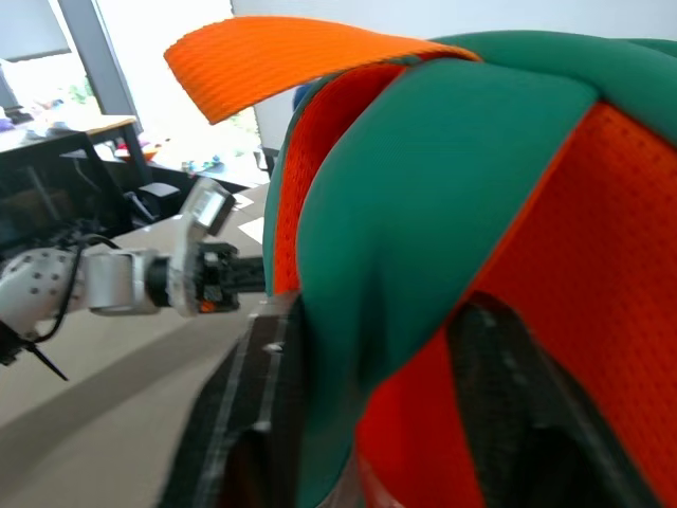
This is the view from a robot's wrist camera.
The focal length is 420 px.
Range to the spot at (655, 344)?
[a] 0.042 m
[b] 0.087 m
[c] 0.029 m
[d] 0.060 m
[b]

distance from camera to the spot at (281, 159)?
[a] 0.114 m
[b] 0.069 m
[a]

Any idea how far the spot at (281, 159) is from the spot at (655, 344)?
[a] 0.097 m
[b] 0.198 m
[a]

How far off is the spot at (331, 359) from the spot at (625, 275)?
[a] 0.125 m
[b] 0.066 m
[b]

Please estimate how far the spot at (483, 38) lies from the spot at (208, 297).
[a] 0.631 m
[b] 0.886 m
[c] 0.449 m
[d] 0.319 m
[d]

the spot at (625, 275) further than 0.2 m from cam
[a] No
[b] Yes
[a]

